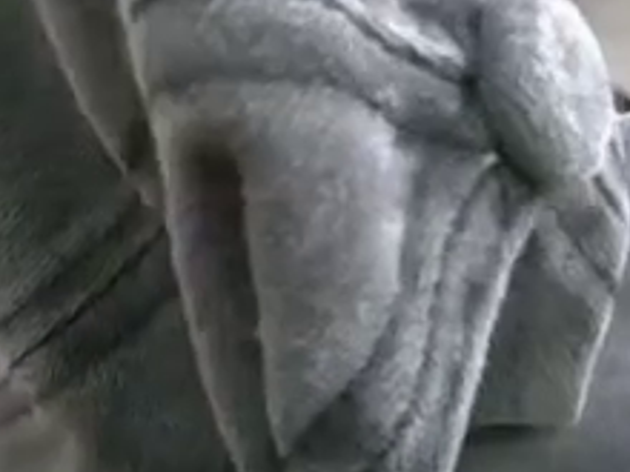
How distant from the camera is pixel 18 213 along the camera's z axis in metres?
0.11

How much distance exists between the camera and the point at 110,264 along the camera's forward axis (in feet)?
0.35

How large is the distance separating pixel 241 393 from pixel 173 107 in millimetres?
26

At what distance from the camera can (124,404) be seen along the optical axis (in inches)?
4.19

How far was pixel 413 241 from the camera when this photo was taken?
3.26 inches

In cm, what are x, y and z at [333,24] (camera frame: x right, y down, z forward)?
(0.1, -1.8, 8.3)

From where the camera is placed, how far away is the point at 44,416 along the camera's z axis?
4.29 inches

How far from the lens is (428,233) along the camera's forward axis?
0.08m

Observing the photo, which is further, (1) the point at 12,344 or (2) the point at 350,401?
(1) the point at 12,344

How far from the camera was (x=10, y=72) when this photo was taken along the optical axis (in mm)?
111

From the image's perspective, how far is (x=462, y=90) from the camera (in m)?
0.09

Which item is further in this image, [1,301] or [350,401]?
[1,301]

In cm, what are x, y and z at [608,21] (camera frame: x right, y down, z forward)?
(89.4, -65.4, 300.2)

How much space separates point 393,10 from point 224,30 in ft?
0.05

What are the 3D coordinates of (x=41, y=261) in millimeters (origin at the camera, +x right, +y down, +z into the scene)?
(-33, 3, 109)

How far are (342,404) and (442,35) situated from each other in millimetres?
35

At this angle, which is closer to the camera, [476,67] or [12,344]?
[476,67]

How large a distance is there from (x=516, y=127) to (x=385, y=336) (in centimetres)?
2.3

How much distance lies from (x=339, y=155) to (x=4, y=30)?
0.05 metres

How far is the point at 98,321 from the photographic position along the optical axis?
4.24 inches
